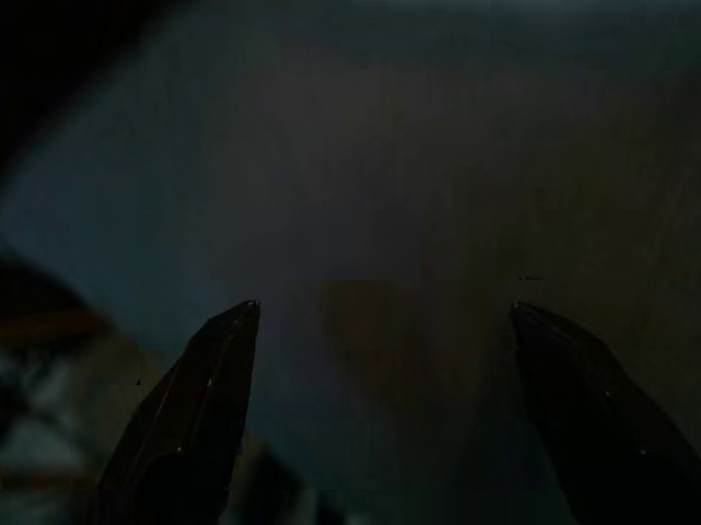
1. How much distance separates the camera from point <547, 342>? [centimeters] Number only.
9.1
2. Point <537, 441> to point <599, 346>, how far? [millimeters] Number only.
28
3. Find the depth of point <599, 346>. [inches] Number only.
3.3
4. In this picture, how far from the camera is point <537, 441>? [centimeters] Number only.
9.7
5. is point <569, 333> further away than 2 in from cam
yep
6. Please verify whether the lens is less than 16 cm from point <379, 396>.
yep
